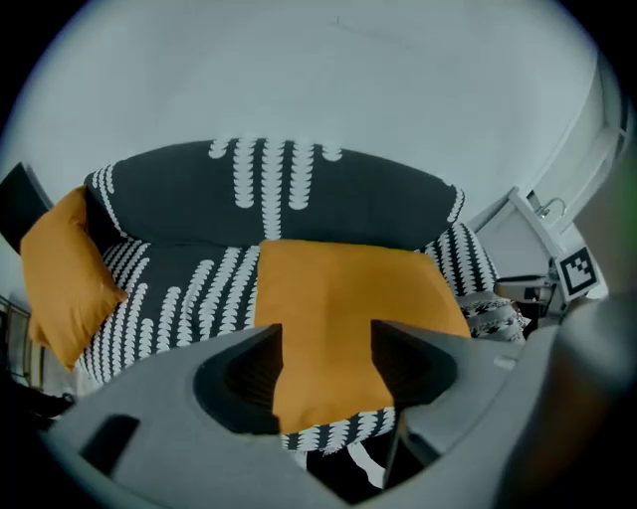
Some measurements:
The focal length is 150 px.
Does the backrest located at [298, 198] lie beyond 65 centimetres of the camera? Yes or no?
no
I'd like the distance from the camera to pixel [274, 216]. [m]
Depth: 0.374 metres.
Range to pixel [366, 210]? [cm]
Roughly 38.6 centimetres.
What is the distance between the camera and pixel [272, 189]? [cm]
It's 32.8 centimetres away.
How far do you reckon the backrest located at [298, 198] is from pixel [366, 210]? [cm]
The distance is about 18.3 centimetres.
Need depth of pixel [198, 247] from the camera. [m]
Looks like 0.402 metres.
